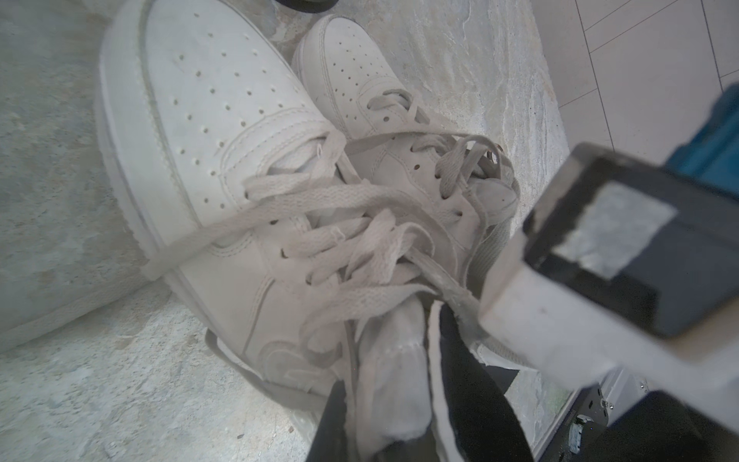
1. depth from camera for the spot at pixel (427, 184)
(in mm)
About 153mm.
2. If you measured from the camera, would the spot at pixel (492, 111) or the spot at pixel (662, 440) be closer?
I'd say the spot at pixel (662, 440).
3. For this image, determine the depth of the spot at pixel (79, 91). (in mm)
148mm or so.
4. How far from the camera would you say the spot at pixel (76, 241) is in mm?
141mm.
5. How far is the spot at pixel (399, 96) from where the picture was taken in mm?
I'd say 183mm.
